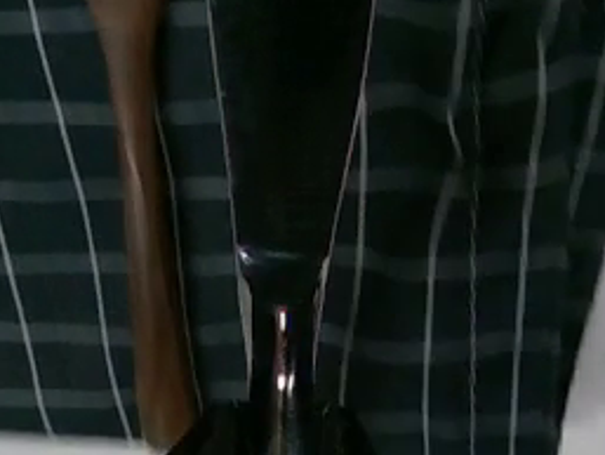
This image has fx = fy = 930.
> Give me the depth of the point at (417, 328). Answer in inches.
6.7 in from the camera.
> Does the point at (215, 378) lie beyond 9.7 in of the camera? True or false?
false
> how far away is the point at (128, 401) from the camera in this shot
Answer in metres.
0.194 m.
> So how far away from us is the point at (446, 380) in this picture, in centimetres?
17.3 cm or so.
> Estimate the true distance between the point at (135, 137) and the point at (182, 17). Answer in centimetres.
Around 2.1 cm.
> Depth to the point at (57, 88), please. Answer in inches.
It's about 6.2 in away.
